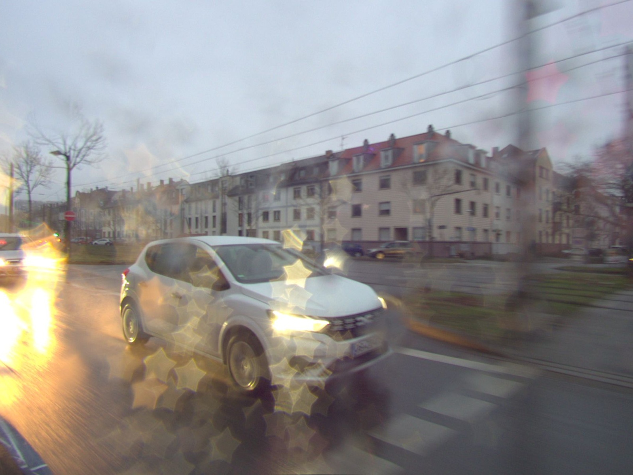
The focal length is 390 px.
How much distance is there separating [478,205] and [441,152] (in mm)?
7937

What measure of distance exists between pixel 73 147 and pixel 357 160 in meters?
33.2

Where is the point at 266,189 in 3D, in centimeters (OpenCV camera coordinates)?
(-788, -734, 6193)

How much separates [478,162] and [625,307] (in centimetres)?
4204

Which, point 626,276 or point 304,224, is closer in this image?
point 626,276

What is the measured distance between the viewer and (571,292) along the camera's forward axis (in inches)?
401

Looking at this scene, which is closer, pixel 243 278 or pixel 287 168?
pixel 243 278

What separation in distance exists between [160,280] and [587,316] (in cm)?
712

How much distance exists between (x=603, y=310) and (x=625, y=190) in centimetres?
910

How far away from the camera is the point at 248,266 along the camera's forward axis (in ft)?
16.7

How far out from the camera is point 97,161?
25363 millimetres

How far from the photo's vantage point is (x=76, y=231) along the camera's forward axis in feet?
77.4

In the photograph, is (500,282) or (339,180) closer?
(500,282)

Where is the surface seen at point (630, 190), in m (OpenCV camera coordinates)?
(11.24, -1.63, 14.06)

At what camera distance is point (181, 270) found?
498 cm

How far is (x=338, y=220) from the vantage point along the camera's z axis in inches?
2020

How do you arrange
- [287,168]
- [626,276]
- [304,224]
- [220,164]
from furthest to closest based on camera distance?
[287,168] → [304,224] → [220,164] → [626,276]

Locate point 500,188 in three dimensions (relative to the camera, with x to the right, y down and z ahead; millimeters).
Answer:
(23465, -6067, 50195)

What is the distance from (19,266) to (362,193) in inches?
1522

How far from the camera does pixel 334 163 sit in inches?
2064

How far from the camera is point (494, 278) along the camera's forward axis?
1490 cm

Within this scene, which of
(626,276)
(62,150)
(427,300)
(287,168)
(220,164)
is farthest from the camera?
(287,168)

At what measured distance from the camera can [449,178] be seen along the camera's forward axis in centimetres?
4061
